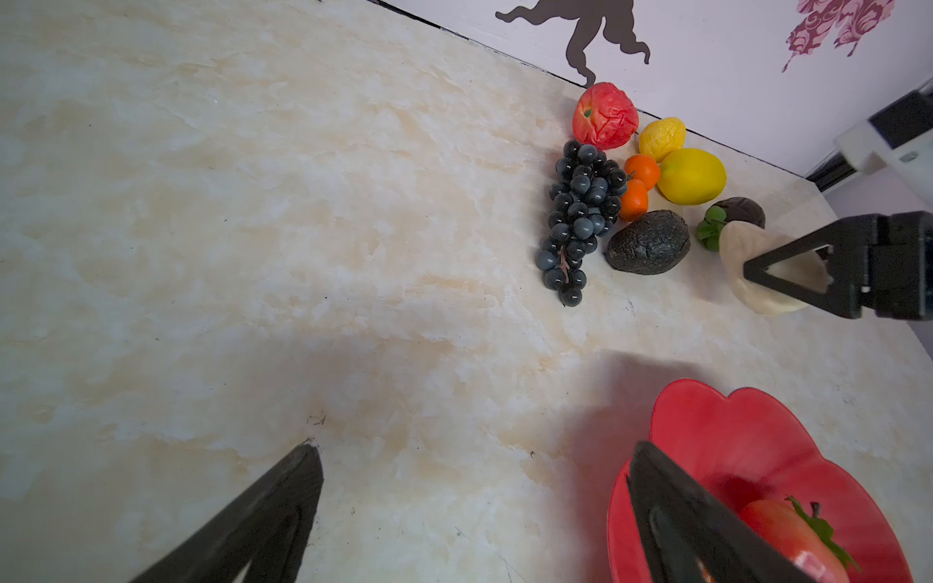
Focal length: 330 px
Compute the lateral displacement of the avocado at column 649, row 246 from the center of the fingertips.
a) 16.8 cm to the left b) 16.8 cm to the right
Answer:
b
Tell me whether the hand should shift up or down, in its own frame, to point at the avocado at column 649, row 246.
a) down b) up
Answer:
a
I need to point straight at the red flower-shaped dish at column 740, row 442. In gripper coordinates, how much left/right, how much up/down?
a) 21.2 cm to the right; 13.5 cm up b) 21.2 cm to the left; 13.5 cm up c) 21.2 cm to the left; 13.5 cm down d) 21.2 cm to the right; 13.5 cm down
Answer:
d
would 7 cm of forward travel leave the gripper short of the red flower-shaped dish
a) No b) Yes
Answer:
b
